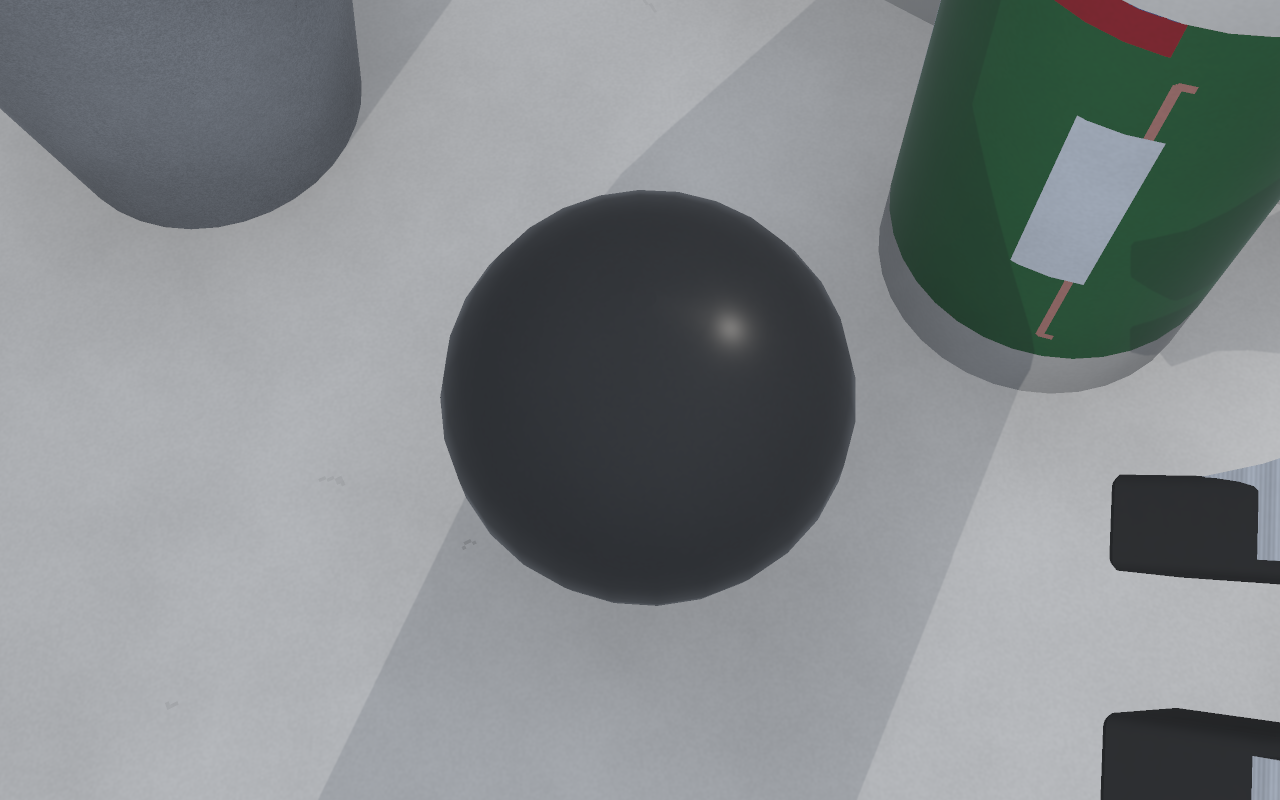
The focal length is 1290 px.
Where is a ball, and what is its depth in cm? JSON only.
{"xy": [648, 397], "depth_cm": 17.7}
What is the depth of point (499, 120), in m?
0.28
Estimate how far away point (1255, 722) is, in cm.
12.2
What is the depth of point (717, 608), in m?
0.23
